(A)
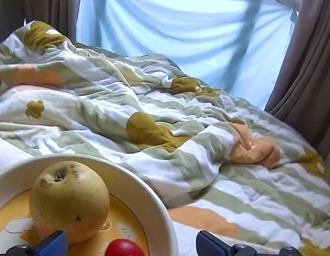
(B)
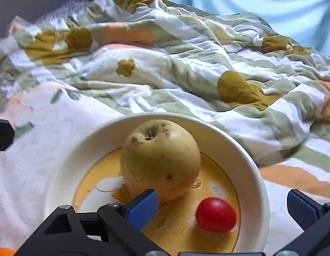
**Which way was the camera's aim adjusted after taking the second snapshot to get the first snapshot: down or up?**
up

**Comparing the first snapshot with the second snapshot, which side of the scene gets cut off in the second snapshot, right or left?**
right

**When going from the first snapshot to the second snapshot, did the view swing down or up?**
down

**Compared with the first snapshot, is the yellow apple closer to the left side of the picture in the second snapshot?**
no

